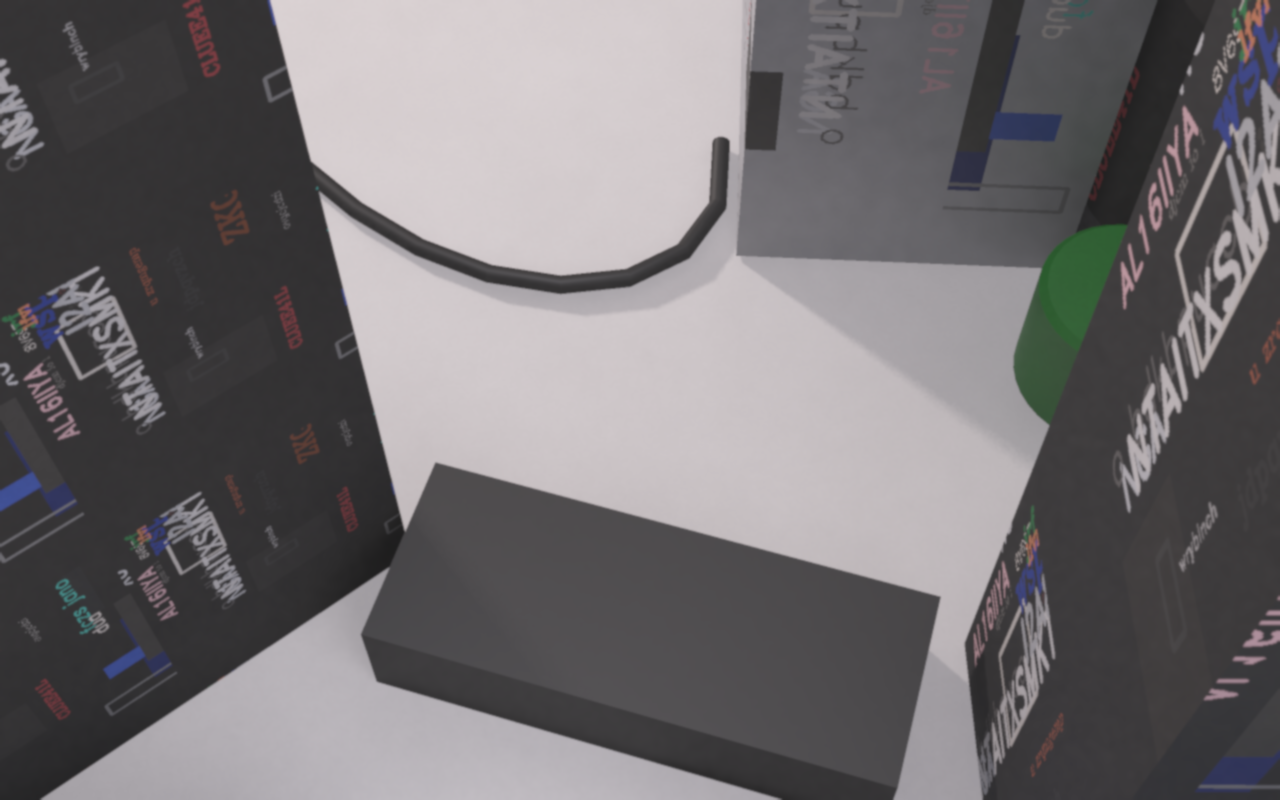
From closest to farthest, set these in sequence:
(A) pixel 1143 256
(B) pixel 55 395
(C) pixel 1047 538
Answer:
1. (A) pixel 1143 256
2. (B) pixel 55 395
3. (C) pixel 1047 538

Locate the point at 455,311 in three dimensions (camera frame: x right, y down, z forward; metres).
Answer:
(-0.037, -0.018, 0.328)

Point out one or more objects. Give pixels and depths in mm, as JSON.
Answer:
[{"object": "block", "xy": [652, 640], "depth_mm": 268}]

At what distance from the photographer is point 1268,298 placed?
14.8 centimetres

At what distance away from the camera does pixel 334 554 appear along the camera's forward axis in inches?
11.02

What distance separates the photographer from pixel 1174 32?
0.277m

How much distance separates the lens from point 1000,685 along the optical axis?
0.847 ft

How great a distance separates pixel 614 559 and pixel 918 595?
0.051 metres

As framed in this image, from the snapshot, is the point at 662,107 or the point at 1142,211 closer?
the point at 1142,211

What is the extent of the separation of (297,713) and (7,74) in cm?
14.3

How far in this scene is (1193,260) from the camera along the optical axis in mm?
168

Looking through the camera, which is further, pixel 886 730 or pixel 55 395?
pixel 886 730

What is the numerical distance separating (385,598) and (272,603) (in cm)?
2.1

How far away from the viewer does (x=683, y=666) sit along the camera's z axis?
0.265 meters

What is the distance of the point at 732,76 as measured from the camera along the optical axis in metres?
0.363

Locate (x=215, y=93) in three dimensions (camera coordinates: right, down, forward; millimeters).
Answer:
(-49, -35, 190)

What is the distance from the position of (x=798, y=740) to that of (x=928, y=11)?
123mm

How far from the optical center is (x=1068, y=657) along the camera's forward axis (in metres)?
0.217
